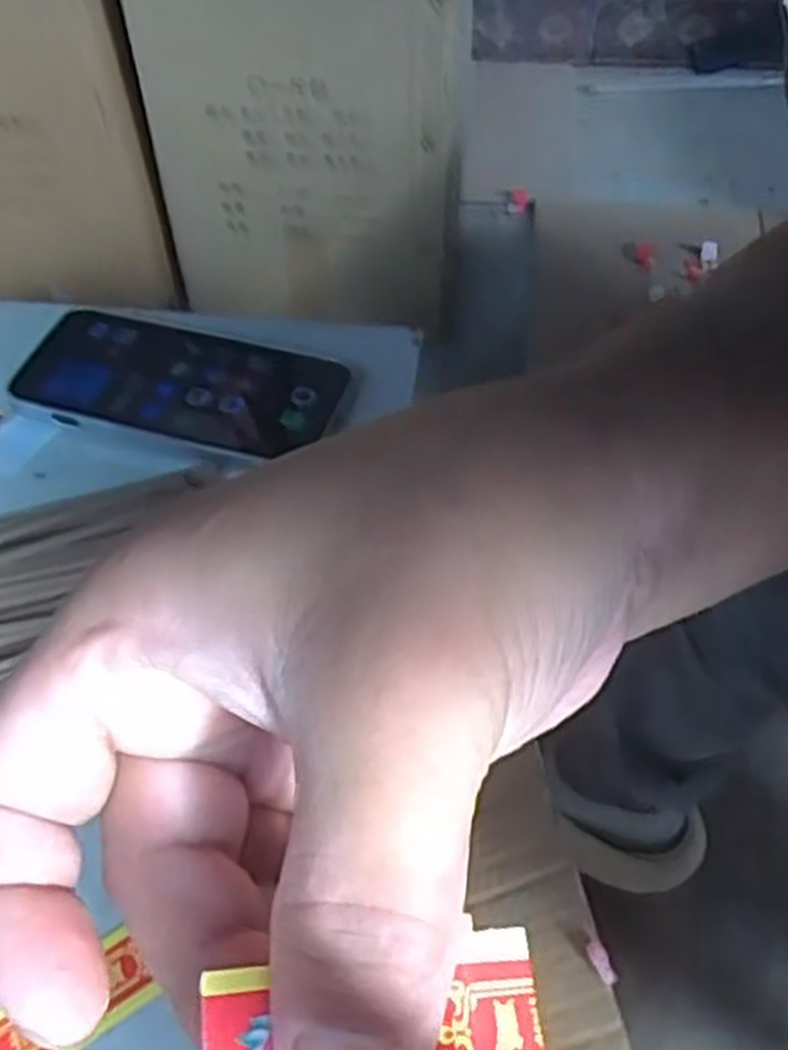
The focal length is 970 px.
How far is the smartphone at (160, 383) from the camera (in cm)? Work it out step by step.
Opposite edges: (30, 354), (338, 420)
Actual size parallel to the image plane ~ 15.6 cm
Apparent size = sqrt((338 - 30)**2 + (420 - 354)**2) = 315 px
Distance from the camera = focal length * actual size / apparent size = 970 * 15.6 / 315 = 48.0 cm
